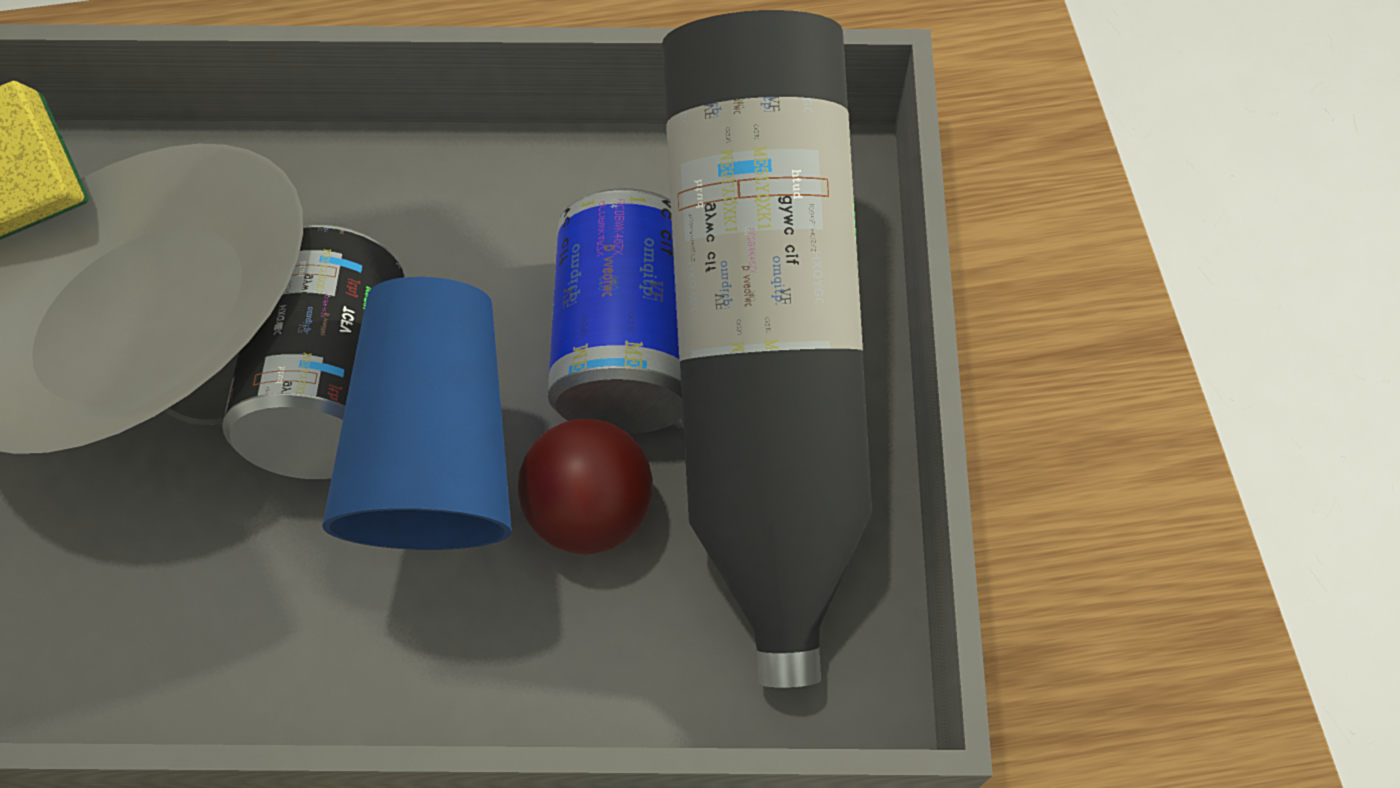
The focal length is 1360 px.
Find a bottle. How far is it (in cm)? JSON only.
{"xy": [769, 318], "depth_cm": 61.3}
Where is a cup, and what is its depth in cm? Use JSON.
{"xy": [422, 423], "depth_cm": 58.6}
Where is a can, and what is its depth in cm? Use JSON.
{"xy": [616, 313], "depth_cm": 66.8}
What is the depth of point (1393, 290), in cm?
158.4
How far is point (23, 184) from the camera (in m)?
0.693
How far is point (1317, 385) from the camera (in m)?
1.531
